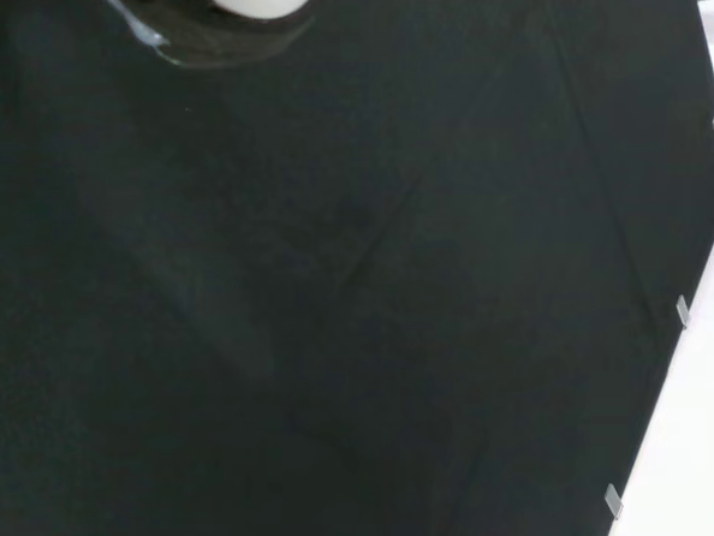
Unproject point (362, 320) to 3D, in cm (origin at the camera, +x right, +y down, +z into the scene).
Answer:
(0.3, 3.4, 47.2)

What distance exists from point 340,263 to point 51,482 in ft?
0.67

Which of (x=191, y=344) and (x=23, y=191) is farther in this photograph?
(x=191, y=344)

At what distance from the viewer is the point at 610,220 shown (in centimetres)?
74.6

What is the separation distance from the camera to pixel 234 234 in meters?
0.39

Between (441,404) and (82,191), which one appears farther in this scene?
(441,404)

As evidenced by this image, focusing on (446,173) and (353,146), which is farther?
(446,173)

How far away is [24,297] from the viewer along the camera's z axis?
31.2 cm

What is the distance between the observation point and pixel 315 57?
43.0 cm

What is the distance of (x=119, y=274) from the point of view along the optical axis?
13.53 inches

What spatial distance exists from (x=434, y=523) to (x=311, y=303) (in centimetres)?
21.4

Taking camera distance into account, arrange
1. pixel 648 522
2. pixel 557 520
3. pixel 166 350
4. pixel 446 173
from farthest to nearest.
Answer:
pixel 648 522, pixel 557 520, pixel 446 173, pixel 166 350

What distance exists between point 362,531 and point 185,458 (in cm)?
15.8

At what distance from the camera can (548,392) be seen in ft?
2.19

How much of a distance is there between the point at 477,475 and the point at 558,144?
0.30 m

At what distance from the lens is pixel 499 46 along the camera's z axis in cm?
57.7

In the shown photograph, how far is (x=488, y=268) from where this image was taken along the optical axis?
581 millimetres

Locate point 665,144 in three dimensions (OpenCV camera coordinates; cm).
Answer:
(35.2, -14.1, 84.6)

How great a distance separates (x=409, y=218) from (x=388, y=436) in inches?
5.90

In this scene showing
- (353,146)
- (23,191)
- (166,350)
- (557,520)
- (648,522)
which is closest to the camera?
(23,191)

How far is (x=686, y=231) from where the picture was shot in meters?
0.92

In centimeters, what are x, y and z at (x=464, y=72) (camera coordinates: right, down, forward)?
(7.9, -14.4, 54.3)

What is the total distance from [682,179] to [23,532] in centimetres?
81.5
